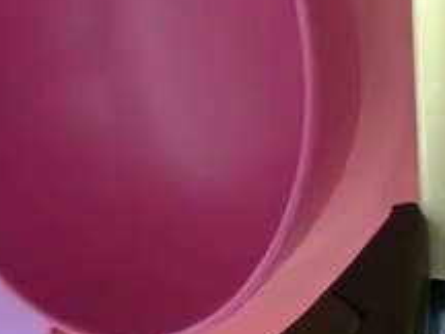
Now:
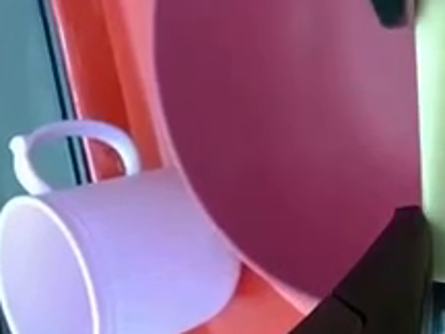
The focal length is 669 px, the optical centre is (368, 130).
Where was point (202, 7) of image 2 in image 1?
out of view
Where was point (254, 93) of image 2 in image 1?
[33, 114]
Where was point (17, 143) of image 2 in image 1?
out of view
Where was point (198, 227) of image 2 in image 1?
out of view
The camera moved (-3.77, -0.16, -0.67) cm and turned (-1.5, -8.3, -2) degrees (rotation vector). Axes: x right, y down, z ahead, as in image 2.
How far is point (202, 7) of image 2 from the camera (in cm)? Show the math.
Same point in image 1: out of view, so can't triangulate
Depth by eye ≈ 23.2 cm
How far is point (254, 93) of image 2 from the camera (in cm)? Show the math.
Same point in image 1: (33, 114)
Lens distortion: small
Without the rotation = (33, 114) rotated by (1.5, 8.3, 2) degrees = (147, 88)
Disparity in x = 147 − 254 = -107 px
Pixels from centre = 147 − 368 = -221 px
Depth = (focal length × move right − pixels from centre × move ahead) / disparity = (669 × (-3.77) − (-221) × (-0.67)) / (-107) = (-2522.13 − 148.07) / (-107) = -2670.2 / (-107) = 25.0 cm
